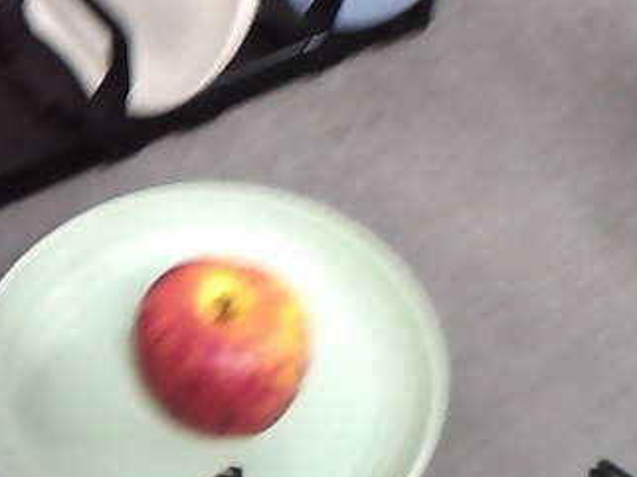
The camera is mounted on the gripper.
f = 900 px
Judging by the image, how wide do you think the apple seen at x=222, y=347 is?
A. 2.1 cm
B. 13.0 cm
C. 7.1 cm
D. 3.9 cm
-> C
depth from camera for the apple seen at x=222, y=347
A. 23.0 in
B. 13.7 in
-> B
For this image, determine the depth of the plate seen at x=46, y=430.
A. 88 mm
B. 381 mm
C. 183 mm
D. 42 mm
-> B
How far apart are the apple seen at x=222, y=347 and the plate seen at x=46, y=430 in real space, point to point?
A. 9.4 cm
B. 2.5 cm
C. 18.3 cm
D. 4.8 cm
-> A
